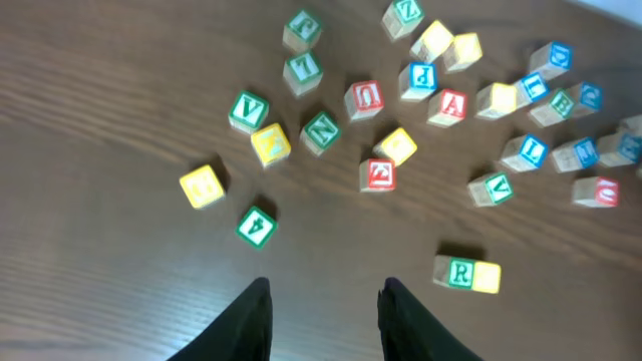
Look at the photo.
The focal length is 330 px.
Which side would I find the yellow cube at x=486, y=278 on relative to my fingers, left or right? right
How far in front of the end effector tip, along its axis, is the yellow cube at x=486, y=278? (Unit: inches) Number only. 7.6
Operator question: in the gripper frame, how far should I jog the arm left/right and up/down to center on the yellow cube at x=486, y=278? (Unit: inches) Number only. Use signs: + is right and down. 6.8, 6.8
